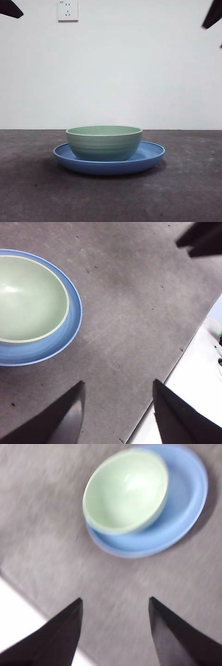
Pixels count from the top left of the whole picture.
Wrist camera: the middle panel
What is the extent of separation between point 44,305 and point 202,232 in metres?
0.240

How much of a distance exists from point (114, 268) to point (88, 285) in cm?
8.8

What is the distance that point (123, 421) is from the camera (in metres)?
0.336

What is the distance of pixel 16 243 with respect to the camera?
40.9 cm

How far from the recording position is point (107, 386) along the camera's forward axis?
0.352m

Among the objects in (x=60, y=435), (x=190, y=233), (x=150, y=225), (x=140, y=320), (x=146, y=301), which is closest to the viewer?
(x=60, y=435)

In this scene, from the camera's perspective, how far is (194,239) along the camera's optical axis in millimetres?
255

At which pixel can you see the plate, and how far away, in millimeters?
(21, 353), 282 millimeters

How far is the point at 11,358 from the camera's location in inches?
10.78

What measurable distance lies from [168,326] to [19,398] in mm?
314

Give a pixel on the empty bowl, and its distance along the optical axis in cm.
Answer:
(12,297), 34.0 cm

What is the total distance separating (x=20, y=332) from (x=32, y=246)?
0.188m

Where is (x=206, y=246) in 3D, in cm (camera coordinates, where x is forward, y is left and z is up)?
(24.4, -10.7, 9.7)

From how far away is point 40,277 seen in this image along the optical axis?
341 mm

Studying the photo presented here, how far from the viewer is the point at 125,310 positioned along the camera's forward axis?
0.439 metres

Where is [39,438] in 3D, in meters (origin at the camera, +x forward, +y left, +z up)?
(0.071, 0.023, -0.034)

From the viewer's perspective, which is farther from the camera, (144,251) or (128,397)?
(144,251)

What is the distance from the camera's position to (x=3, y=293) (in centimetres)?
33.4

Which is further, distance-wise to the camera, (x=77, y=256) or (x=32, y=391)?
(x=77, y=256)
